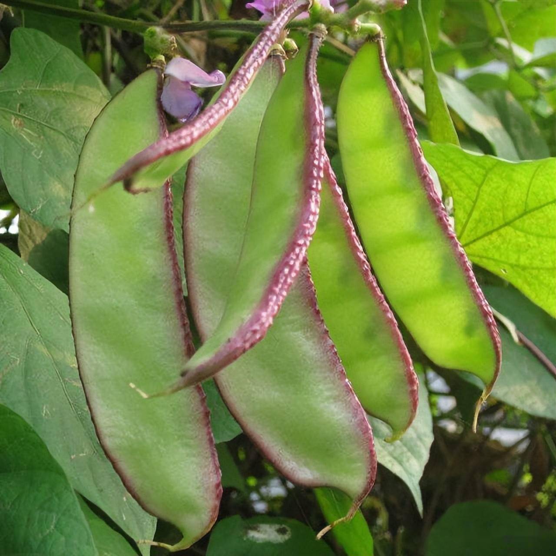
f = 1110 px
### What would a ruler say the green bean pod at (139, 323) is, lengthwise? (in inches) Format: JSON
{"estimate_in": 3.7}

### What would a ruler say the pale purple petal at (193, 73) is, lengthwise? (in inches) Format: JSON
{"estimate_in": 0.5}

### Can you estimate how wide the purple flower at (182, 87) actually is? (in inches) Format: JSON
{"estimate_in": 0.5}

### Do you know how wide the green bean pod at (139, 323) is? (in inches) Format: JSON
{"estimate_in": 0.9}

